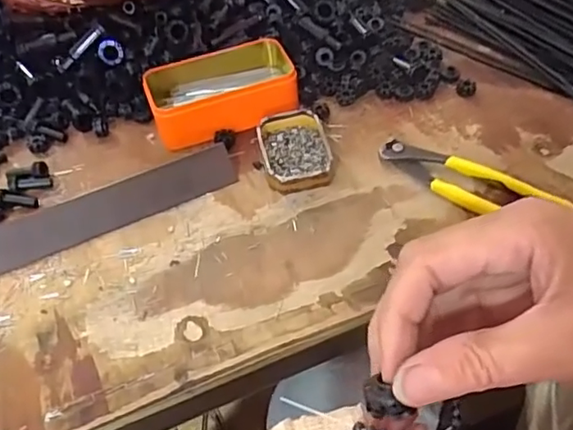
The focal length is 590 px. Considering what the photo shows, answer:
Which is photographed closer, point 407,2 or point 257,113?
point 257,113

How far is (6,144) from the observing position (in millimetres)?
586

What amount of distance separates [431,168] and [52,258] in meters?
0.337

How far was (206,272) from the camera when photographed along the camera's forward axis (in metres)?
0.477

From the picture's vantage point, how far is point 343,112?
22.92 inches

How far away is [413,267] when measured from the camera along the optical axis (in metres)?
0.212

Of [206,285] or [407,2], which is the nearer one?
[206,285]

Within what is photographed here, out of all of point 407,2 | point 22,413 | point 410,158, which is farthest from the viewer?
point 407,2

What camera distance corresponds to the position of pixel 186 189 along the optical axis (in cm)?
53.1

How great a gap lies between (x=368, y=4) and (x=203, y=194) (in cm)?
30.2

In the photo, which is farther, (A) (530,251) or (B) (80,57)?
(B) (80,57)

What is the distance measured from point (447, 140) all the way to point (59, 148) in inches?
14.88

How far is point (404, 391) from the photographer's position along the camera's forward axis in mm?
204

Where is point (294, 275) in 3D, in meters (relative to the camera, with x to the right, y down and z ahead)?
(0.007, 0.048, 0.469)

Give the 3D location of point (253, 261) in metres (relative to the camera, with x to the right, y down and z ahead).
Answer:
(-0.027, 0.038, 0.476)

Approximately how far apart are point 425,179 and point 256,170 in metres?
0.153

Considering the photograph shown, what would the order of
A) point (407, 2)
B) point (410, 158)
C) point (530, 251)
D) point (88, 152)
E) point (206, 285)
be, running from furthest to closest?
point (407, 2)
point (88, 152)
point (410, 158)
point (206, 285)
point (530, 251)

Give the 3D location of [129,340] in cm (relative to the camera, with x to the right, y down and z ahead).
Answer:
(-11.8, 9.4, 44.1)

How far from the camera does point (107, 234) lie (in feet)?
1.672

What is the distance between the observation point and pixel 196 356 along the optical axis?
1.399ft

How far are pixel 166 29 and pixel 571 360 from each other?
501mm

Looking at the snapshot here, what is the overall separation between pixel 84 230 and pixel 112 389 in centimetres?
15.4

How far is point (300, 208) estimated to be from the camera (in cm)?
51.4
